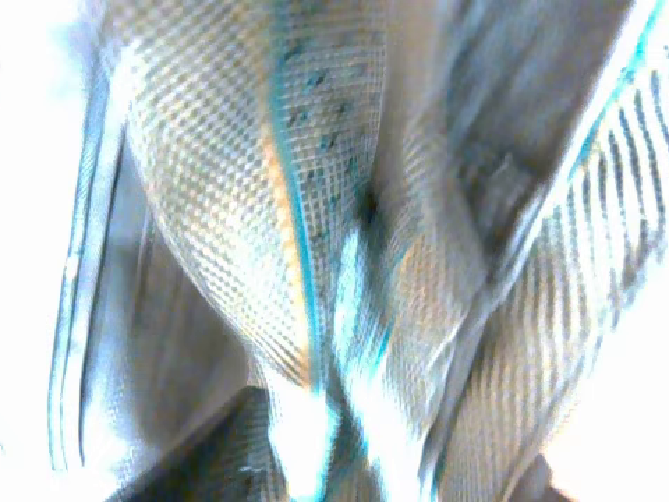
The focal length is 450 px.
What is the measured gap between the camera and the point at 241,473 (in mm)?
72

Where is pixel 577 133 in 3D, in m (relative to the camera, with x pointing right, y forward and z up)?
(0.057, 0.102, 0.027)

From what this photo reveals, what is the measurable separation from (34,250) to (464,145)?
0.385 ft

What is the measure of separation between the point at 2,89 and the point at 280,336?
9.0 cm

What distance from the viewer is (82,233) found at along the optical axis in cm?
12.3

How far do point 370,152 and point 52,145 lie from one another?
0.263 feet

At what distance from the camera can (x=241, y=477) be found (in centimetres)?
7.2

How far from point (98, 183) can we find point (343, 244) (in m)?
0.066

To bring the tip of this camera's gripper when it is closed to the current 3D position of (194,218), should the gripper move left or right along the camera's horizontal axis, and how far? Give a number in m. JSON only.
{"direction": "left", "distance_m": 0.036}

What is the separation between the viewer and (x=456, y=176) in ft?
0.355

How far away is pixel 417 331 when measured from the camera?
0.104 metres

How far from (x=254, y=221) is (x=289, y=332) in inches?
1.03

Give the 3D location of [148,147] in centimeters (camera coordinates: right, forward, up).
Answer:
(-4.2, 10.4, 2.3)

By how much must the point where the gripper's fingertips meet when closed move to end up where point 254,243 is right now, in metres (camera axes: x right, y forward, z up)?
(-0.022, 0.007, 0.036)

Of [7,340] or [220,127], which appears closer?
[220,127]

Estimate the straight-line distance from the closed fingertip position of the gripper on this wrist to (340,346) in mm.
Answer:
17

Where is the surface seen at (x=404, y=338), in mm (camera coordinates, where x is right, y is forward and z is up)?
(16, 104, -20)

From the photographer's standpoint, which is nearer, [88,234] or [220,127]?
[220,127]

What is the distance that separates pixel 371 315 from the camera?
107 mm

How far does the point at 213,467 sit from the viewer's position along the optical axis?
6.4 centimetres

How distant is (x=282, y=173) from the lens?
0.333ft

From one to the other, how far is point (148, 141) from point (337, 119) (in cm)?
4.3

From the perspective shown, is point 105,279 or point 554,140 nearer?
point 554,140

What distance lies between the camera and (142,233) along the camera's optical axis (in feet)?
0.398
